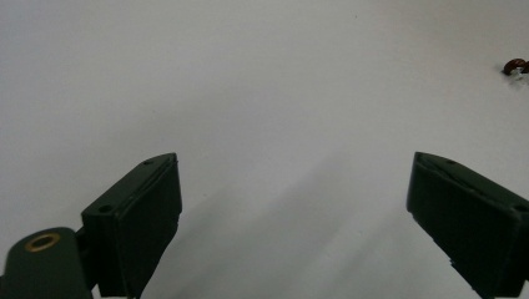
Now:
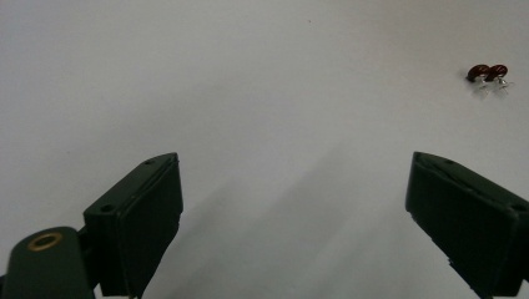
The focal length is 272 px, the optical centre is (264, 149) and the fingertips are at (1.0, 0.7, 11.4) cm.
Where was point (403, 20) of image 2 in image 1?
[440, 19]
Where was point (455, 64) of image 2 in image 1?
[492, 59]
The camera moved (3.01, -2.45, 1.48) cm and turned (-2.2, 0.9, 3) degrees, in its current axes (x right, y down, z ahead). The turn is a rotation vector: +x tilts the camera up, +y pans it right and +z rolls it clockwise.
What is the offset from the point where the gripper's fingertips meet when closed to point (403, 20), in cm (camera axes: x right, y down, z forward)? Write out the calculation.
Same point in image 1: (440, 19)
Lens distortion: small
Corrected for the turn = (440, 19) rotated by (2.2, -0.9, -3) degrees = (430, -2)
Parallax in x = 430 − 403 = 27 px
Pixels from centre = 430 − 264 = 166 px
Depth = (focal length × move right − pixels from centre × move ahead) / parallax = (272 × 3.01 − 166 × 1.48) / 27 = (818.72 − 245.68) / 27 = 573.04 / 27 = 21.2 cm
Right of the camera ≈ 11.0 cm
Down from the camera ≈ -10.2 cm
From the fingertips = (right, down, depth) − fingertips = (11.0, -10.2, 21.2) − (1.0, 0.7, 11.4) = (10.0, -10.9, 9.8) cm
If I closed now, would that point be between the fingertips? no
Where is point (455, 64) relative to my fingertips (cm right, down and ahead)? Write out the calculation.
Same point in image 1: (492, 59)
Lens distortion: small
Corrected for the turn = (492, 59) rotated by (2.2, -0.9, -3) degrees = (483, 37)
Parallax in x = 483 − 455 = 28 px
Pixels from centre = 483 − 264 = 219 px
Depth = (focal length × move right − pixels from centre × move ahead) / parallax = (272 × 3.01 − 219 × 1.48) / 28 = (818.72 − 324.12) / 28 = 494.6 / 28 = 17.7 cm
Right of the camera ≈ 12.6 cm
Down from the camera ≈ -5.6 cm
From the fingertips = (right, down, depth) − fingertips = (12.6, -5.6, 17.7) − (1.0, 0.7, 11.4) = (11.6, -6.3, 6.3) cm
If I closed now, would that point be between the fingertips? no
